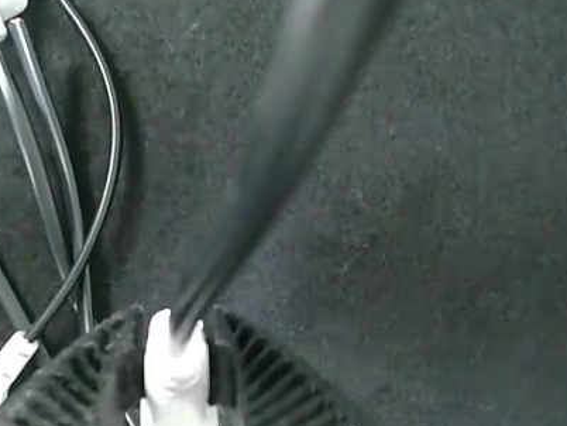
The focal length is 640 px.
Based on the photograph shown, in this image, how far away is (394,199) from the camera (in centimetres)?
17.8

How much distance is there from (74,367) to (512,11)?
0.14m

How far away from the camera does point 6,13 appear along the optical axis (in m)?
0.17

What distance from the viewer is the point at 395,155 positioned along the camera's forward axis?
179 millimetres

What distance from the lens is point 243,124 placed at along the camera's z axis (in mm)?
179

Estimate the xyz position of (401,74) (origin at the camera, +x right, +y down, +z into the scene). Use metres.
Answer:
(0.032, -0.038, 0.180)

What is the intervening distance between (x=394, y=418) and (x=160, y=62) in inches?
4.62

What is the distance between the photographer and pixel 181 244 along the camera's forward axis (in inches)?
6.99

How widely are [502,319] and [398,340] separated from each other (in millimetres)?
27

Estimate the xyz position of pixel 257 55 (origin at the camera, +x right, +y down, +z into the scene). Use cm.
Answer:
(-0.7, -4.4, 18.1)

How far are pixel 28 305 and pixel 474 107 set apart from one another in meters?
0.14

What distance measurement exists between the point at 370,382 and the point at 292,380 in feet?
0.23

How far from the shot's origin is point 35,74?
0.17m

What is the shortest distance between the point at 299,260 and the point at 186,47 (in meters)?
0.07

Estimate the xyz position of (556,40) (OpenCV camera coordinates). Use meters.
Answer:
(0.071, -0.045, 0.180)

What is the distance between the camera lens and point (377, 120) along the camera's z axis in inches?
7.07

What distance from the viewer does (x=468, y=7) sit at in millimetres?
181

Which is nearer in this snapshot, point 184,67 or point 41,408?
point 41,408

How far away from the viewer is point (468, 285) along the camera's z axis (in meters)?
0.18

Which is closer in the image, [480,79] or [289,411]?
[289,411]
